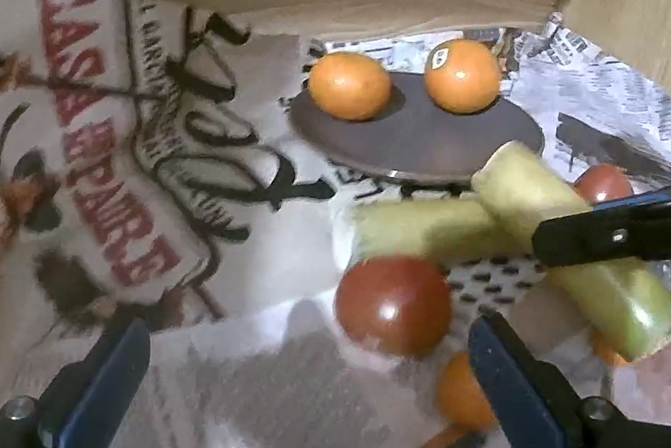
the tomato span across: 0.05m
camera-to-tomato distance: 0.16m
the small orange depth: 0.15m
